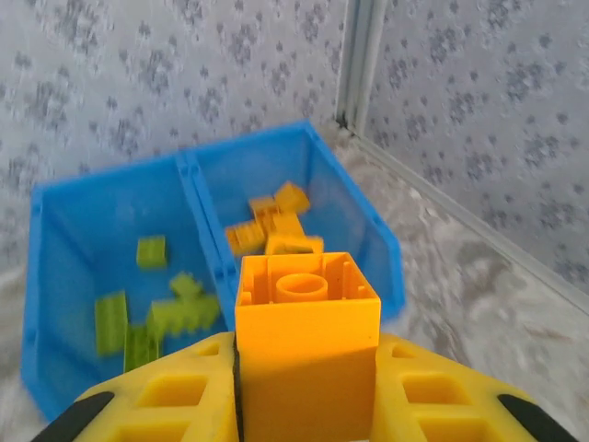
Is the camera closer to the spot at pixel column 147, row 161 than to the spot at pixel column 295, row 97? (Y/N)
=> Y.
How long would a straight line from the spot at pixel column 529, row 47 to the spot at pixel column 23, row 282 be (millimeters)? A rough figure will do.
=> 635mm.
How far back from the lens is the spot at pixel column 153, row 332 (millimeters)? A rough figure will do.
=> 344mm.
